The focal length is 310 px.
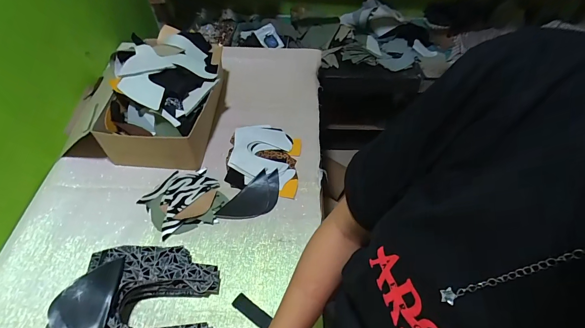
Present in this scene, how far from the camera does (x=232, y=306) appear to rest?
53.0 cm

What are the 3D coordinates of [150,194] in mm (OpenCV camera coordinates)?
(-297, 64, 647)

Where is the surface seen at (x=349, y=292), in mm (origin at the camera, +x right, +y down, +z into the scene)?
(55, 125, 301)

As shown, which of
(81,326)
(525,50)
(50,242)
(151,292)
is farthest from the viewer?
(50,242)

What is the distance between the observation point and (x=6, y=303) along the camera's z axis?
0.516 m

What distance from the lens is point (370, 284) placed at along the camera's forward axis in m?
0.251

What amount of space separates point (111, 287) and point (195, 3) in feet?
3.695

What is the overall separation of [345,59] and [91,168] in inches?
33.30

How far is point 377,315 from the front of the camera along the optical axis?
0.810 feet

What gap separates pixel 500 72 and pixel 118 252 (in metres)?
0.541

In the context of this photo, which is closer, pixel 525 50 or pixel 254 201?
pixel 525 50

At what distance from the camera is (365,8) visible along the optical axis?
116.4cm

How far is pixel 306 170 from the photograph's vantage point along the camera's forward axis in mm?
698

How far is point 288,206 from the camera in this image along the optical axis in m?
0.647

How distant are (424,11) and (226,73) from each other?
0.854 m

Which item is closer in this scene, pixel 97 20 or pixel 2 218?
pixel 2 218

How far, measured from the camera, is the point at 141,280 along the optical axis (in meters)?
0.495

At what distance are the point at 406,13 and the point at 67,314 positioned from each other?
4.305ft

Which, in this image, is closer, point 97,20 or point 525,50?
point 525,50

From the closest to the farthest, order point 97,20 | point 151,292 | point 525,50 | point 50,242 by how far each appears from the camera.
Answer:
point 525,50 → point 151,292 → point 50,242 → point 97,20

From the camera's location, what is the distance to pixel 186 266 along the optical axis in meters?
0.527

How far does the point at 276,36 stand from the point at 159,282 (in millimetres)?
856

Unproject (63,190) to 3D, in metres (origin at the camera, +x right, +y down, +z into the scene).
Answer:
(-0.471, 0.055, 0.637)
